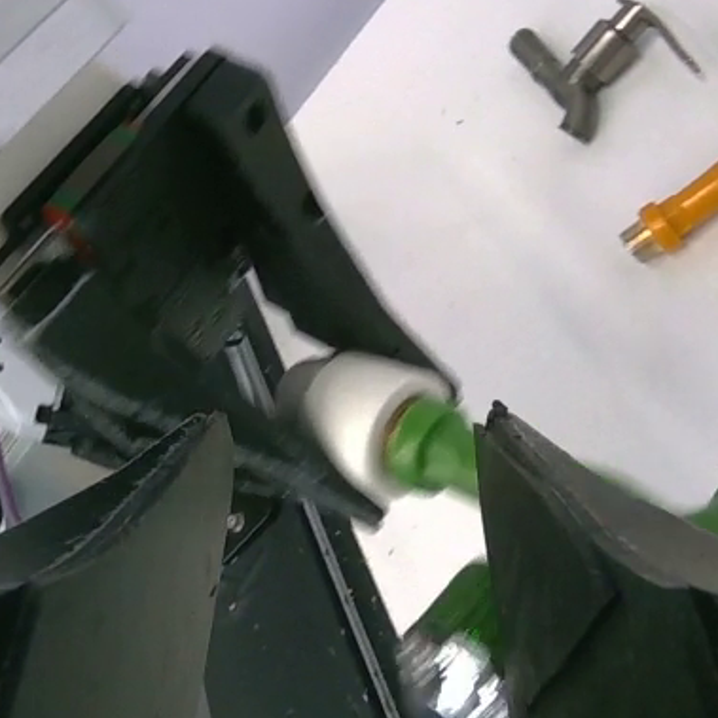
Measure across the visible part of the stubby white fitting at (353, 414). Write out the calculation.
Actual span ≈ 3.4 cm
Edges: (332, 463), (380, 358)
Span in the image = √((380 - 332)² + (463 - 358)²) = 115 px
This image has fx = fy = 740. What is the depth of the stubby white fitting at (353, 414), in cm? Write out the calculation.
Depth = focal length × actual span / span in the image = 740 × 3.4 / 115 = 21.9 cm
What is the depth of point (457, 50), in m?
0.553
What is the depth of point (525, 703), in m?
0.107
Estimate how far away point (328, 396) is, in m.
0.217
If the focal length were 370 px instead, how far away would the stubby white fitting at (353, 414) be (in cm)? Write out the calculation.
Depth = focal length × actual span / span in the image = 370 × 3.4 / 115 = 10.9 cm
